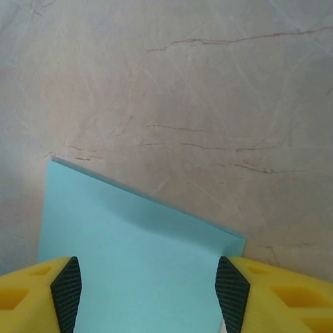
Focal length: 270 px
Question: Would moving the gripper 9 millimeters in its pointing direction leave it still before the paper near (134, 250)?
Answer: Yes.

